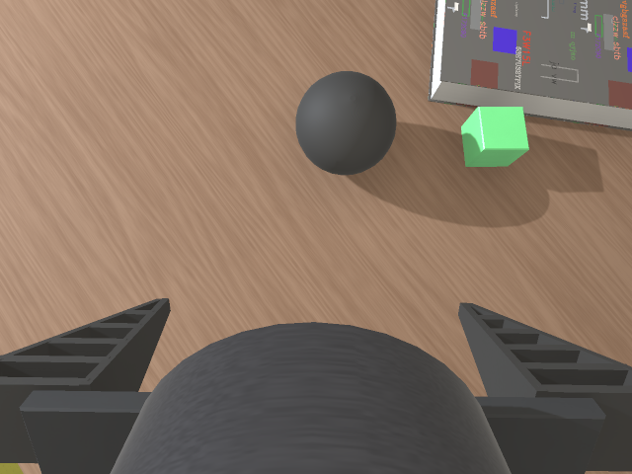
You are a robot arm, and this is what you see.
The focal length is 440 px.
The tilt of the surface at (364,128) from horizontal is 35°.
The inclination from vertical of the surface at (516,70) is 90°.
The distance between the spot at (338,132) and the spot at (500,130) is 119 millimeters.
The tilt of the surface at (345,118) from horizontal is 23°.
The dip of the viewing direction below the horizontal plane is 77°.
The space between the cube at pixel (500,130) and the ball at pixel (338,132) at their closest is 60 millimeters.
